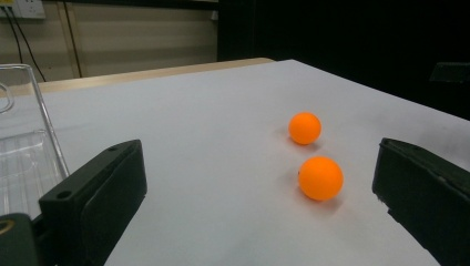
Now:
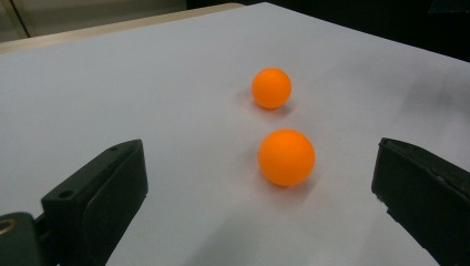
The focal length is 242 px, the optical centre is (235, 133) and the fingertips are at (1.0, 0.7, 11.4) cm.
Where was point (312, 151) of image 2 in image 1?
[341, 174]
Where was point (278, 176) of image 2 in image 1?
[314, 191]
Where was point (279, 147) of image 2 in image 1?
[317, 168]
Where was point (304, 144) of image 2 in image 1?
[335, 168]
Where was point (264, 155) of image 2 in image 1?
[303, 174]
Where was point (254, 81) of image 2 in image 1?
[291, 121]
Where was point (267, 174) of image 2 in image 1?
[305, 189]
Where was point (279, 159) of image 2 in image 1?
[316, 177]
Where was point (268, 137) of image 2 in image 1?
[306, 161]
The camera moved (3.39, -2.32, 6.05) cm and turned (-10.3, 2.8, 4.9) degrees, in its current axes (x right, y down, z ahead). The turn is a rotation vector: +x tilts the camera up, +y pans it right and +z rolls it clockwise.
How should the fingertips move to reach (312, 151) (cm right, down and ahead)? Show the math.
Match in image 1: (341, 174)
Lens distortion: small
Corrected for the turn = (341, 174) rotated by (10.3, -2.8, -4.9) degrees = (327, 121)
Parallax in y = 121 - 151 = -30 px
Pixels from centre = 121 - 133 = -12 px
Depth = (focal length * move down - pixels from centre * move ahead) / parallax = (242 * (-2.32) - (-12) * 6.05) / (-30) = (-561.44 - (-72.6)) / (-30) = -488.84 / (-30) = 16.3 cm
Right of the camera = (x - centre x) * depth / focal length = (312 - 235) * 16.3 / 242 = 5.2 cm
Down from the camera = (y - centre y) * depth / focal length = (151 - 133) * 16.3 / 242 = 1.2 cm
Offset = (right, down, depth) - fingertips = (5.2, 1.2, 16.3) - (1.0, 0.7, 11.4) = (4.2, 0.5, 4.9) cm
Between the fingers? no
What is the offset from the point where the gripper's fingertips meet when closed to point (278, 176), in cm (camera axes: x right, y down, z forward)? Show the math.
Match in image 1: (314, 191)
Lens distortion: small
Corrected for the turn = (314, 191) rotated by (10.3, -2.8, -4.9) degrees = (302, 140)
Parallax in y = 140 - 176 = -36 px
Pixels from centre = 140 - 133 = 7 px
Depth = (focal length * move down - pixels from centre * move ahead) / parallax = (242 * (-2.32) - 7 * 6.05) / (-36) = (-561.44 - 42.35) / (-36) = -603.79 / (-36) = 16.8 cm
Right of the camera = (x - centre x) * depth / focal length = (278 - 235) * 16.8 / 242 = 3.0 cm
Down from the camera = (y - centre y) * depth / focal length = (176 - 133) * 16.8 / 242 = 3.0 cm
Offset = (right, down, depth) - fingertips = (3.0, 3.0, 16.8) - (1.0, 0.7, 11.4) = (2.0, 2.3, 5.4) cm
Between the fingers? no
